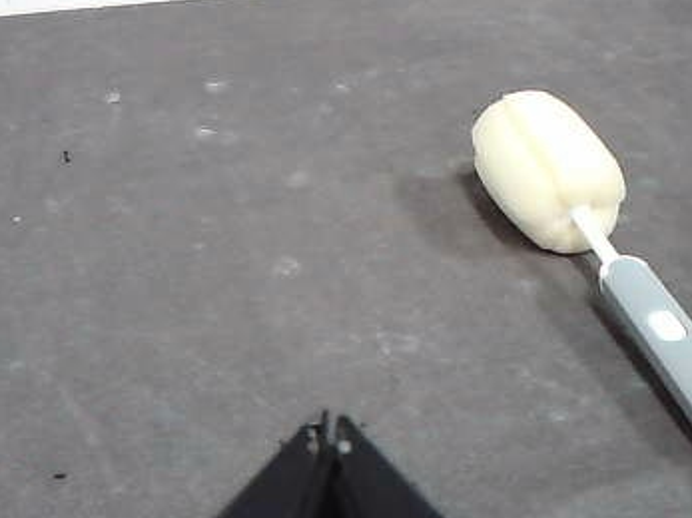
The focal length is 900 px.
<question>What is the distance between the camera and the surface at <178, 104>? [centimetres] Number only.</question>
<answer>54.7</answer>
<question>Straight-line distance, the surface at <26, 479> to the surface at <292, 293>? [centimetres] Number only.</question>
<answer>13.1</answer>
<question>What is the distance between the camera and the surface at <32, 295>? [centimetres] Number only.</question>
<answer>37.6</answer>
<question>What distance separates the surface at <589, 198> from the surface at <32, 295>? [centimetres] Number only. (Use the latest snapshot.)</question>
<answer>23.5</answer>
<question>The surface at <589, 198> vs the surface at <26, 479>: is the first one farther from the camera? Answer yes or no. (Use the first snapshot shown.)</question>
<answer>Yes</answer>
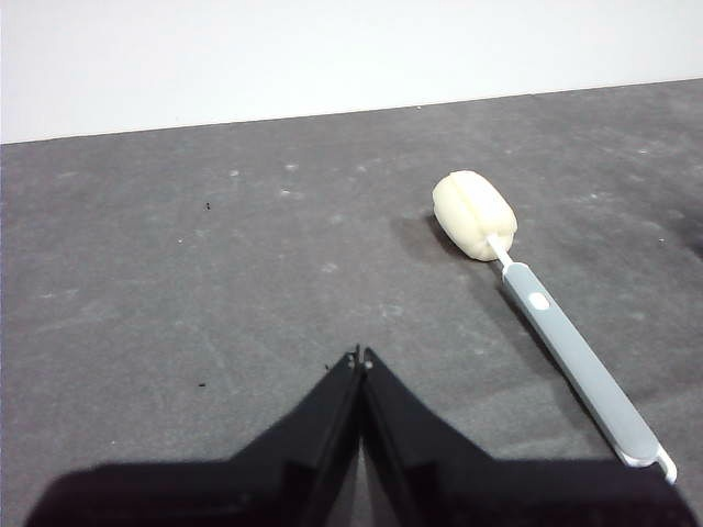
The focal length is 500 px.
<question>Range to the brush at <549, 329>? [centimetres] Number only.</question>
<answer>29.8</answer>
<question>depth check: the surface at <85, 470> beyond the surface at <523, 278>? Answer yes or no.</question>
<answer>No</answer>
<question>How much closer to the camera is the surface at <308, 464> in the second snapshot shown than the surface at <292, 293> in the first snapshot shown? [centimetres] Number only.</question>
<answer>30.1</answer>
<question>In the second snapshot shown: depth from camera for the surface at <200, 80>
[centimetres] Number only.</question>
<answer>66.7</answer>
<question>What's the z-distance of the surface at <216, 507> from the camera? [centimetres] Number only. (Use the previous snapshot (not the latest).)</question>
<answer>27.7</answer>
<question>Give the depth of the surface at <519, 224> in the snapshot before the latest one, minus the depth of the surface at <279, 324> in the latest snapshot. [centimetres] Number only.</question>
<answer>6.2</answer>
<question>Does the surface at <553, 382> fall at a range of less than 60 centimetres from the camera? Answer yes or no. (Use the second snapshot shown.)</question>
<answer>Yes</answer>
